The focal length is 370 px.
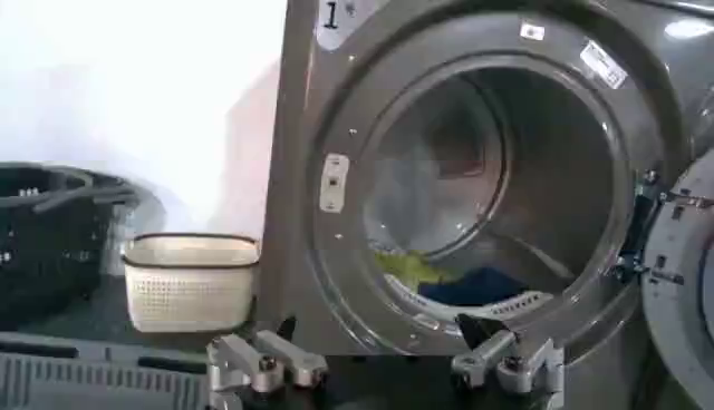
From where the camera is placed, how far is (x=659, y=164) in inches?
13.01

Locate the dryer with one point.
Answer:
(469, 189)
